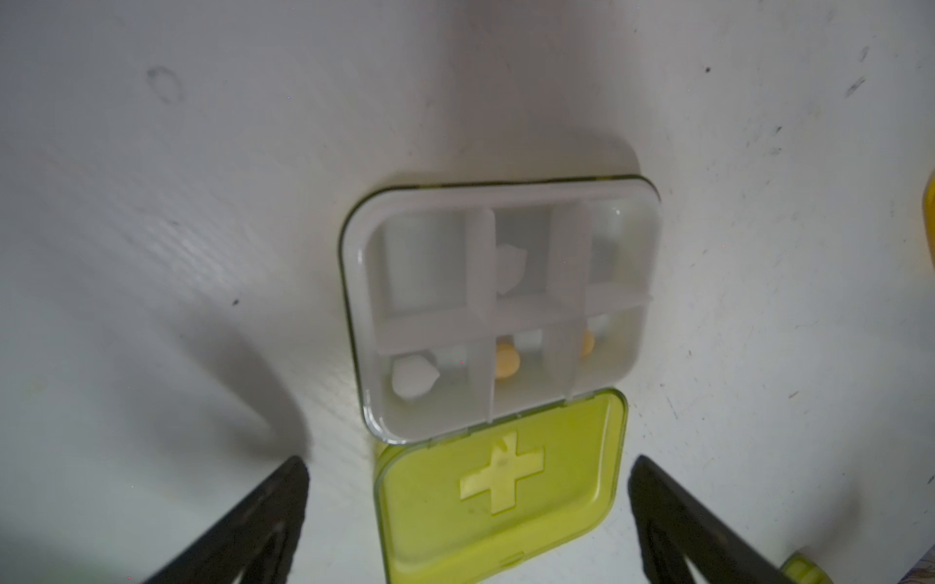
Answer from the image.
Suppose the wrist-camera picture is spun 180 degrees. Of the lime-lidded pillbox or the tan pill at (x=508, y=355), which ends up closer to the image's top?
the lime-lidded pillbox
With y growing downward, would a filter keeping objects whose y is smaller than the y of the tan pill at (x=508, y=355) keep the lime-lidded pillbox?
no
